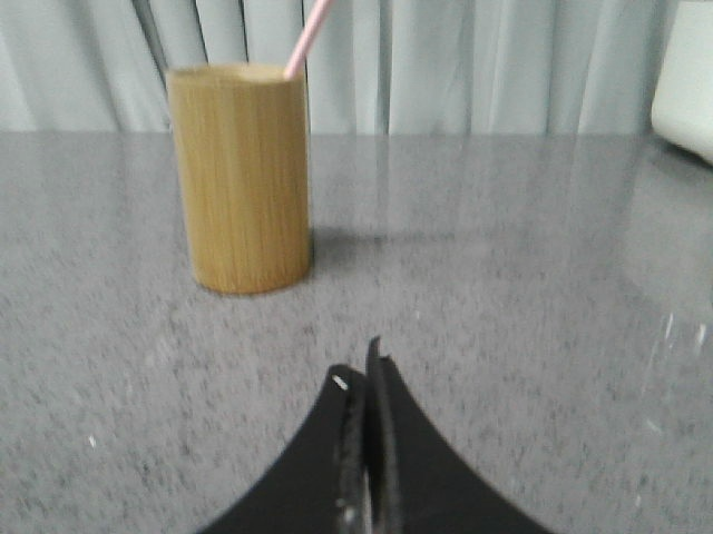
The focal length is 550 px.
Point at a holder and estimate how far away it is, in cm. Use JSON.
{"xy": [240, 178], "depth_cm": 31.9}
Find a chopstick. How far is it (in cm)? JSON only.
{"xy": [308, 38], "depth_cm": 32.5}
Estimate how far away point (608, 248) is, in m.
0.41
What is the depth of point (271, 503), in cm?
6.7
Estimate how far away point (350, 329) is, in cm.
31.6
